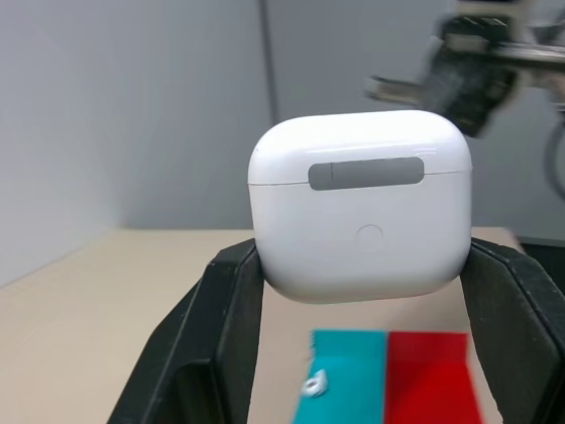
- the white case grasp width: 4.9 cm
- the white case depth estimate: 8.6 cm
